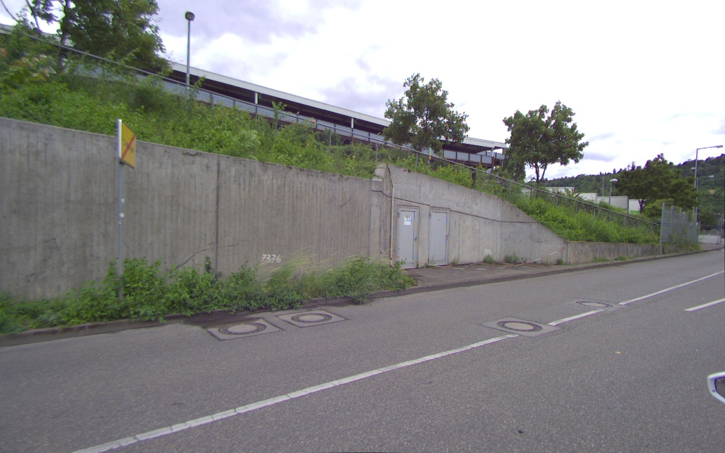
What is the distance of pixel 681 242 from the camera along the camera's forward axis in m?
28.3

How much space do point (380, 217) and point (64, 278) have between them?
7382mm

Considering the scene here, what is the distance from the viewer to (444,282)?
32.9 ft

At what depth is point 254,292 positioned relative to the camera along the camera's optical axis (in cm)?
709

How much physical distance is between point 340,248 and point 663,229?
85.2ft

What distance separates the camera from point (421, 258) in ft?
42.4

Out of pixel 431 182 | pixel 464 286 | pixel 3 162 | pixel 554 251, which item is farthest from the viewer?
pixel 554 251

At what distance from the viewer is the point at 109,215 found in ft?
21.9

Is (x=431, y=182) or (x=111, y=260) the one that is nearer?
(x=111, y=260)

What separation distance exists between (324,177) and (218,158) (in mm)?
2583

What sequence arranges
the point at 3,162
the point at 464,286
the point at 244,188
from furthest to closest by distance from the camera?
1. the point at 464,286
2. the point at 244,188
3. the point at 3,162

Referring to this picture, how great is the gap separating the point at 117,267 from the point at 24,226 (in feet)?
5.49

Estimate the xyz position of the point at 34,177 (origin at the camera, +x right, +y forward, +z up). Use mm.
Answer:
(-5393, 6058, 815)

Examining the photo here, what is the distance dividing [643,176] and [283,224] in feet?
115

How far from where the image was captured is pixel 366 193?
10069mm

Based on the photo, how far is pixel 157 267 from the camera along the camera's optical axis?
23.3 ft

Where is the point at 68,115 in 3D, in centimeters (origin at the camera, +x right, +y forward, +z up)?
(-568, 713, 209)

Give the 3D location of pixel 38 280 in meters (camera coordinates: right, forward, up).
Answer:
(-5.37, 6.11, -0.81)

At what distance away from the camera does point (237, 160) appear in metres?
7.97

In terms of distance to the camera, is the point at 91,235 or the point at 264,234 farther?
the point at 264,234

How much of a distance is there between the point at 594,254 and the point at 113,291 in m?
18.9

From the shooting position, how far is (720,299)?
27.9 ft
